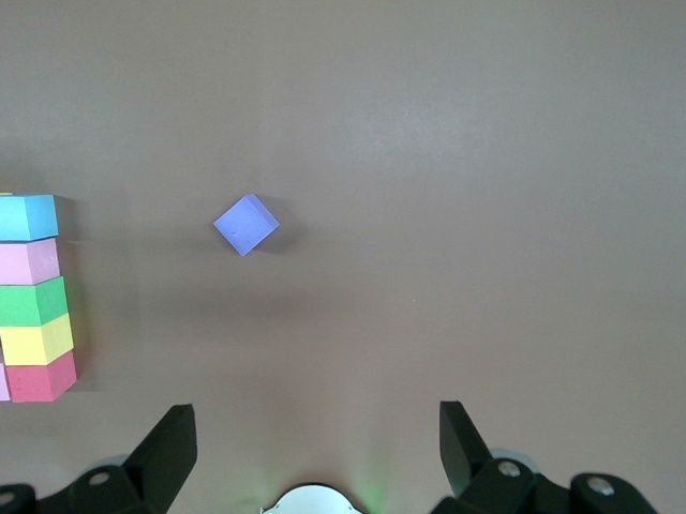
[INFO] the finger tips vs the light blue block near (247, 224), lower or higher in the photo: Lower
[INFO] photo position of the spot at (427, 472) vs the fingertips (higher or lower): Lower
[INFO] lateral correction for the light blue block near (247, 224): Left
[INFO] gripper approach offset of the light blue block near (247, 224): 16.1 inches
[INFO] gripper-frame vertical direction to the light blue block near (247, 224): Up
